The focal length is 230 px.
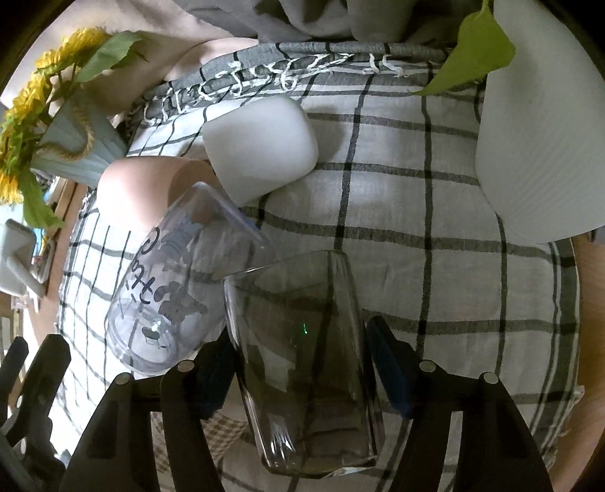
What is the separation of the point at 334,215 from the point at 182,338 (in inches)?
4.85

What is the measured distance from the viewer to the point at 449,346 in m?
0.117

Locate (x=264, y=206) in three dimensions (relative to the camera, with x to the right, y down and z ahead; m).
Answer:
(-0.031, -0.040, 0.171)

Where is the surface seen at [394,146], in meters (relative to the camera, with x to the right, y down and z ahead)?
(0.071, -0.091, 0.161)

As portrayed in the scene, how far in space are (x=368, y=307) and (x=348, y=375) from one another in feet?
0.201

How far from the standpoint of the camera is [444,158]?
0.149 metres

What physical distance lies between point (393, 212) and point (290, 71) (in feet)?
0.652

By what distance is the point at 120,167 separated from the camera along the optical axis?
0.466 ft

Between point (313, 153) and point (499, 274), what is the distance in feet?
0.495

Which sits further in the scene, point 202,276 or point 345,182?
point 345,182

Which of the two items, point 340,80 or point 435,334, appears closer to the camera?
point 435,334

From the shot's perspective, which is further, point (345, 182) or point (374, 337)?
point (345, 182)

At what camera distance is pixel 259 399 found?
3.14 inches

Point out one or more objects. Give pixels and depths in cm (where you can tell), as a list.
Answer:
- clear square glass [303,363]
- printed cup [170,288]: 9.8 cm
- large white ribbed pot [545,144]

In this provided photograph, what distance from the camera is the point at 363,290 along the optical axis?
140mm

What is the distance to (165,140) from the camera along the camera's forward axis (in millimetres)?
243

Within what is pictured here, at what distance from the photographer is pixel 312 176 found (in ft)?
0.554

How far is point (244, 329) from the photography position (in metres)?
0.088
